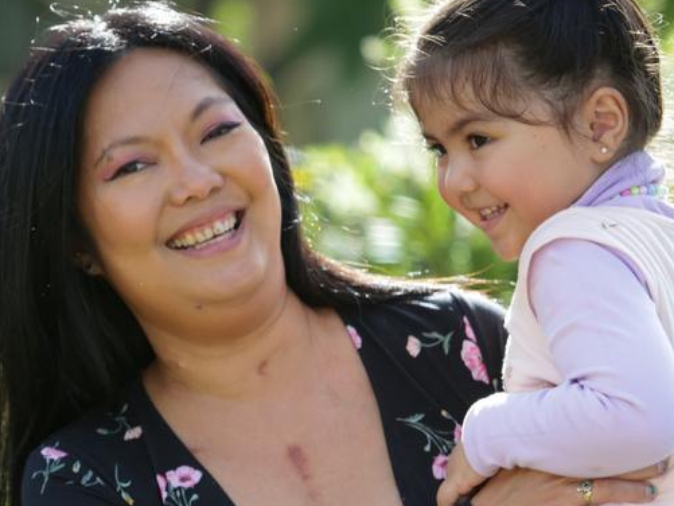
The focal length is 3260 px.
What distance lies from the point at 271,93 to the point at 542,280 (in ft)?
5.85

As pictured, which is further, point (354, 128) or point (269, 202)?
point (354, 128)

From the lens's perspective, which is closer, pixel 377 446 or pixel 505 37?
pixel 505 37

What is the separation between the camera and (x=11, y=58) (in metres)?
39.5

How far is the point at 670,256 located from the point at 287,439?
1384mm

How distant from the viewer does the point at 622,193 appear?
509 centimetres

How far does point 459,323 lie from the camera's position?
21.3 feet

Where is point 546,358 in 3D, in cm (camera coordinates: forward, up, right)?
(509, -17, 33)

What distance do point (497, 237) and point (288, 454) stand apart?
38.7 inches

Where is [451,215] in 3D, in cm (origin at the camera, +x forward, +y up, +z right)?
(887, 10, 31)

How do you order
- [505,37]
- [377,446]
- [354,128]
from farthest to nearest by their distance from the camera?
[354,128]
[377,446]
[505,37]

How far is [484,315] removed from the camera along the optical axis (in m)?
6.59

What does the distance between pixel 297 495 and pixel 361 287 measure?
2.48 ft

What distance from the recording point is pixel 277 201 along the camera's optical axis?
6.22m

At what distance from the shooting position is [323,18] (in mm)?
29067

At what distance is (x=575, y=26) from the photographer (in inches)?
202

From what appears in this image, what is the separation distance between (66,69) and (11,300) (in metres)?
0.46

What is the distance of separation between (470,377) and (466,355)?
7cm

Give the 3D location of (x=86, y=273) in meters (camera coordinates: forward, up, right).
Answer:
(6.44, -0.04, -0.49)

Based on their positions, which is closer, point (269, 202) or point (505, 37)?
point (505, 37)

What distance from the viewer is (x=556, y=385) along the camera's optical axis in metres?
5.07

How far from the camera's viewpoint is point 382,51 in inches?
377

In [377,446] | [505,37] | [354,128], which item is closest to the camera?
[505,37]
